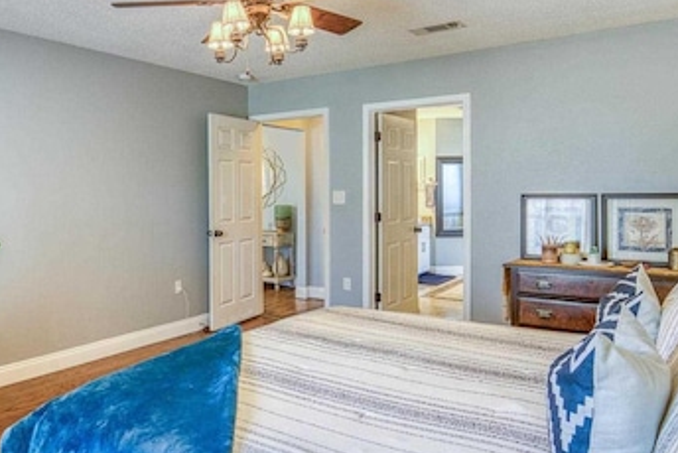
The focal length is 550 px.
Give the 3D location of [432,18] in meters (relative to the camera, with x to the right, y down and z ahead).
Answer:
(0.58, -1.36, 3.67)

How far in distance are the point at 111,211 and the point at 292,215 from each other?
3.17m

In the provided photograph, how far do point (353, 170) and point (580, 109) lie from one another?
1.85m

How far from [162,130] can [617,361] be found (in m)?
4.14

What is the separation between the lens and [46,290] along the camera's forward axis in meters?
3.75

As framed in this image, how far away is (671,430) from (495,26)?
10.7ft

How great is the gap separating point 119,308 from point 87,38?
7.09 ft

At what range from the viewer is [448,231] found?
8.74 metres

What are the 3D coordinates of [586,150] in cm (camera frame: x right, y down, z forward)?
(173, -57, 439)

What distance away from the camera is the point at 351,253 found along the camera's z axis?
5314 millimetres

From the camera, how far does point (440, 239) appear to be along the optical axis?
8.80m

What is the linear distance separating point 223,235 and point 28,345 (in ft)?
6.54

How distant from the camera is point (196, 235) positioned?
16.8ft

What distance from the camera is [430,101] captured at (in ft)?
15.9

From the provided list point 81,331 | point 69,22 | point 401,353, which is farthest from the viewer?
point 81,331

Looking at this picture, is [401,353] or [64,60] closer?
[401,353]

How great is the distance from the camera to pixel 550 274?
13.5ft

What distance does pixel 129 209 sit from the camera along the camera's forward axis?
440 centimetres

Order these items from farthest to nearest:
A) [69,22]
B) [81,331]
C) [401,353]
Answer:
[81,331] → [69,22] → [401,353]

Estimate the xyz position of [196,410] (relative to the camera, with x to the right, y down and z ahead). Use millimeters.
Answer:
(-392, 493, 1483)

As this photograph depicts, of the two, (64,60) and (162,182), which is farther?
(162,182)

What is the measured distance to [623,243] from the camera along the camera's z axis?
4304mm

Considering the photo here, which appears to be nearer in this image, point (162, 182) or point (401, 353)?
point (401, 353)
